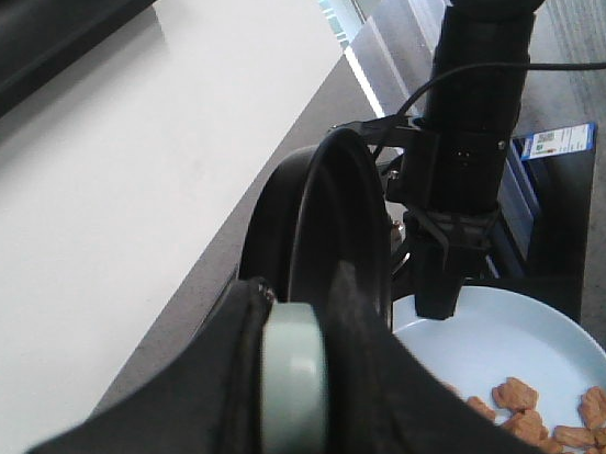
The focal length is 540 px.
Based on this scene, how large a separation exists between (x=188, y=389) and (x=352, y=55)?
3.774ft

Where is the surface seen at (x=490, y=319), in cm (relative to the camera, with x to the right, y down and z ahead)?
(13.8, 6.8, 40.2)

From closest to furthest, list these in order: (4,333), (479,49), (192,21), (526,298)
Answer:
(479,49), (526,298), (4,333), (192,21)

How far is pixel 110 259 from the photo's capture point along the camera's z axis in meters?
0.671

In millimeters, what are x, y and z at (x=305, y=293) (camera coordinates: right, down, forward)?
(1, 32, 263)

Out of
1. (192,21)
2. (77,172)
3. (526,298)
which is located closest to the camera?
(526,298)

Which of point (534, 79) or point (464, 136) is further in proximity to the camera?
point (534, 79)

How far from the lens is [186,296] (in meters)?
0.756

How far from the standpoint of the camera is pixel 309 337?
0.340ft

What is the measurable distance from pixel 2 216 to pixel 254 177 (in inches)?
15.59

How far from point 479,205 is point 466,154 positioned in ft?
0.114

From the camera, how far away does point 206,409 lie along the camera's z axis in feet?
0.226

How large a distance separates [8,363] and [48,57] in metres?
0.328

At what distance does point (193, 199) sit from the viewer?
78.2 centimetres

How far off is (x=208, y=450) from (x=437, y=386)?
0.121ft

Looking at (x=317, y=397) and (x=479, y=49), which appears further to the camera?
(x=479, y=49)

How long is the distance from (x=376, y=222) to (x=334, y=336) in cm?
21.6

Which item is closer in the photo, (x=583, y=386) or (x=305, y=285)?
(x=305, y=285)

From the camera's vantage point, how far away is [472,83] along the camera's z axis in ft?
1.035

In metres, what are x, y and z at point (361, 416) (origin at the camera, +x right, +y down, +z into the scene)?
(0.009, 0.027, 0.080)

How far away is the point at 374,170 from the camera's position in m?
0.317

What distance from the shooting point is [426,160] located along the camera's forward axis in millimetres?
336

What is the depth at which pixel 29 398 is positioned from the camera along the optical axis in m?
0.585
